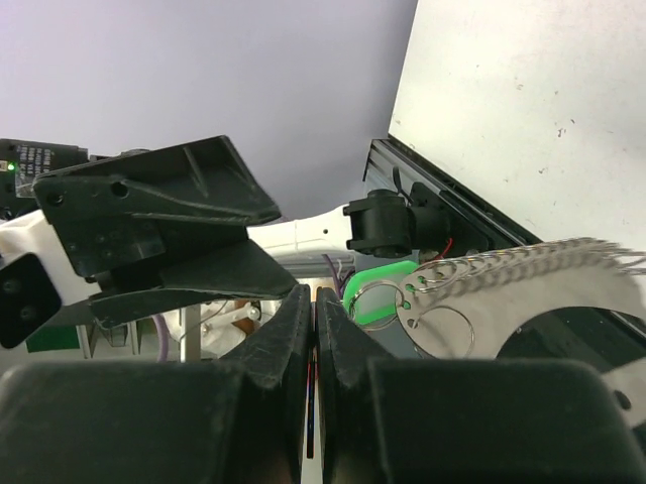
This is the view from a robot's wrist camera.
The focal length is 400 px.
Give me the direct distance from pixel 16,228 to pixel 94,39. [meters] Number only.
Answer:
0.49
Pixel 16,228 and pixel 94,39: which one is nearer to the camera?
Answer:
pixel 16,228
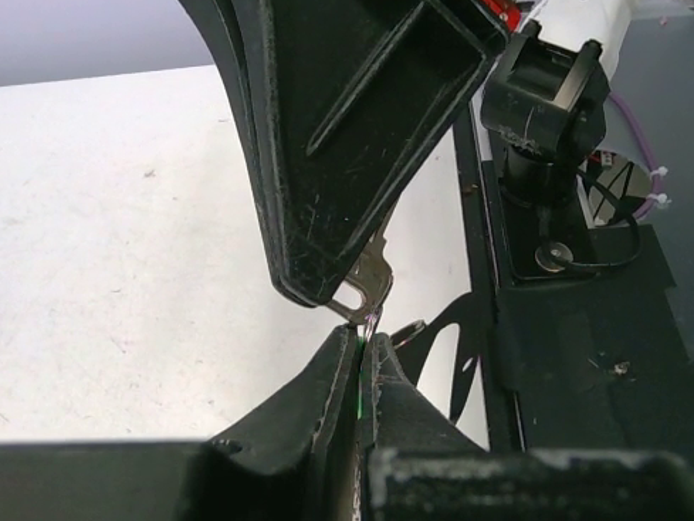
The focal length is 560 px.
Give me the direct distance from pixel 677,295 to pixel 155,260. [meters] Number only.
Answer:
0.45
Pixel 677,295 and pixel 155,260: which one is nearer to the camera?
Answer:
pixel 677,295
